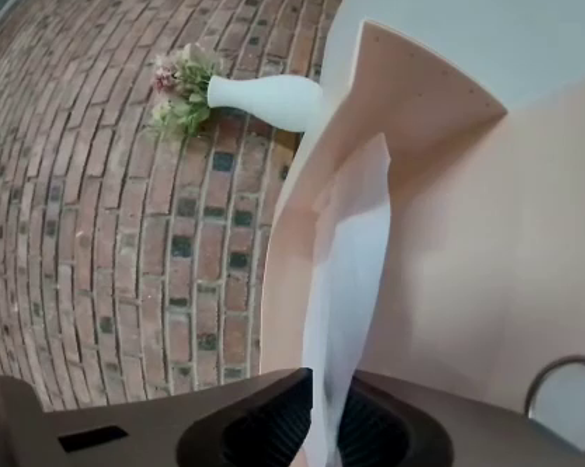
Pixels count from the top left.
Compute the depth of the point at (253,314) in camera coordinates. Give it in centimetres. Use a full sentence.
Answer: The point at (253,314) lies at roughly 44.1 cm from the camera.
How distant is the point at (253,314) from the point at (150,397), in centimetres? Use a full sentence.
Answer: The actual distance between the point at (150,397) and the point at (253,314) is close to 34.7 cm.
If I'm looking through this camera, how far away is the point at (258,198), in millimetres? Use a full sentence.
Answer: The point at (258,198) sits 463 mm from the camera.
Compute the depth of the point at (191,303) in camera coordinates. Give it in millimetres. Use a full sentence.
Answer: From the viewpoint of this photo, the point at (191,303) is 422 mm away.
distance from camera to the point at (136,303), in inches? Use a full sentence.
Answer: The distance from the camera to the point at (136,303) is 15.8 in.
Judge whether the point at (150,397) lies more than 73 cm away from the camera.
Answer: No
